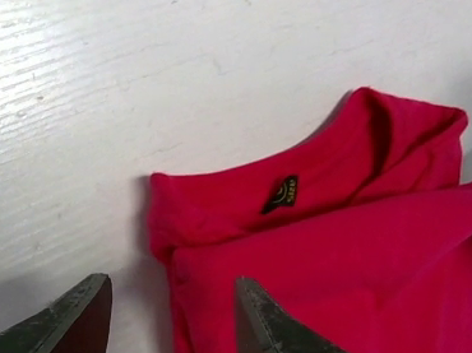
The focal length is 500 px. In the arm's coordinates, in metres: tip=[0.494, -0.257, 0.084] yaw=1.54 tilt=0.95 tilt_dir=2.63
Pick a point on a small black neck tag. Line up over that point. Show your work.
Small black neck tag: at (283, 198)
Going straight down, the gripper lands at: (90, 262)
Offset right in the picture: about 0.090 m
Offset up in the picture: about 0.026 m
Picture right, in the arm's axes = (cos(yaw), sin(yaw)) = (cos(1.54), sin(1.54)) = (0.031, 1.000)
Picture up, in the arm's axes = (-sin(yaw), cos(yaw)) = (-1.000, 0.031)
Move = offset right * picture right + offset up * picture up = 0.090 * (0.031, 1.000) + 0.026 * (-1.000, 0.031) = (-0.023, 0.091) m
New position = tip + move = (0.494, -0.257) + (-0.023, 0.091) = (0.471, -0.166) m
Length of the move = sqrt((-0.023)^2 + 0.091^2) = 0.094 m
Lined up before the move (within 0.02 m)? 0.094 >= 0.02, so no
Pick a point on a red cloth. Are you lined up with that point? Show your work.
Red cloth: at (378, 258)
Going straight down, the gripper lands at: (90, 262)
Offset right in the picture: about 0.126 m
Offset up in the picture: about -0.002 m
Picture right, in the arm's axes = (cos(yaw), sin(yaw)) = (cos(1.54), sin(1.54)) = (0.031, 1.000)
Picture up, in the arm's axes = (-sin(yaw), cos(yaw)) = (-1.000, 0.031)
Move = offset right * picture right + offset up * picture up = 0.126 * (0.031, 1.000) + (-0.002) * (-1.000, 0.031) = (0.006, 0.126) m
New position = tip + move = (0.494, -0.257) + (0.006, 0.126) = (0.500, -0.131) m
Length of the move = sqrt(0.006^2 + 0.126^2) = 0.126 m
Lined up (within 0.02 m)? 0.126 >= 0.02, so no
